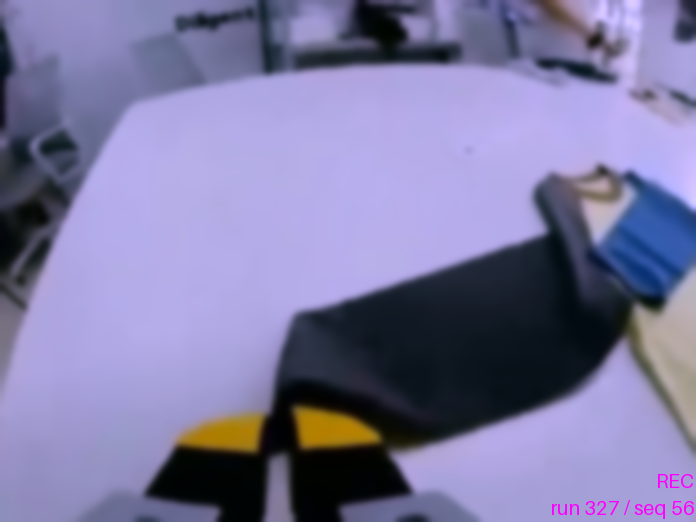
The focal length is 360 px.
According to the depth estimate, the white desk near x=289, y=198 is 32.9 centimeters from the camera.
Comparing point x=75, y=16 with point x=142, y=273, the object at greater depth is point x=75, y=16.
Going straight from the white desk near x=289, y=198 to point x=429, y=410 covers 23.0 centimeters.
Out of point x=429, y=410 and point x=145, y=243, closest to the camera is point x=429, y=410.
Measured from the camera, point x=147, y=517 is 4.6 centimeters away.
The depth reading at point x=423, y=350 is 19.5 centimeters.
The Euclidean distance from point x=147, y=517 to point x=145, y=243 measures 27.8 centimeters.
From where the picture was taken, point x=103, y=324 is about 20.5 centimeters away.
